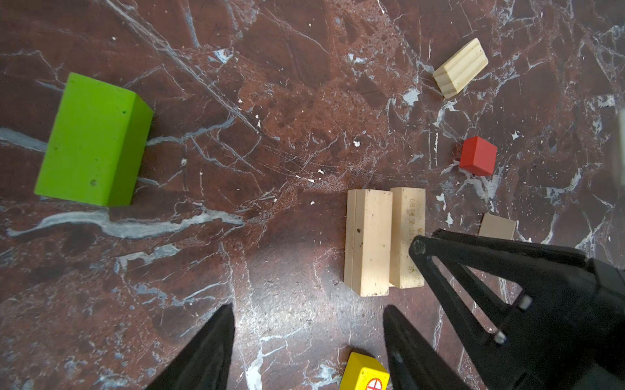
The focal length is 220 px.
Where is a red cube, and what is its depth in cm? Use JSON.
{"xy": [478, 156], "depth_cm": 22.4}
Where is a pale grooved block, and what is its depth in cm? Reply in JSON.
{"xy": [459, 71], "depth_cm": 21.9}
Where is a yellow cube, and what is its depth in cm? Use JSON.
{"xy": [365, 375], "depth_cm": 17.2}
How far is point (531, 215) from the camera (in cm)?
27.2
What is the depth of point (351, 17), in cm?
19.9
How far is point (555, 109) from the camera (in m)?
0.293
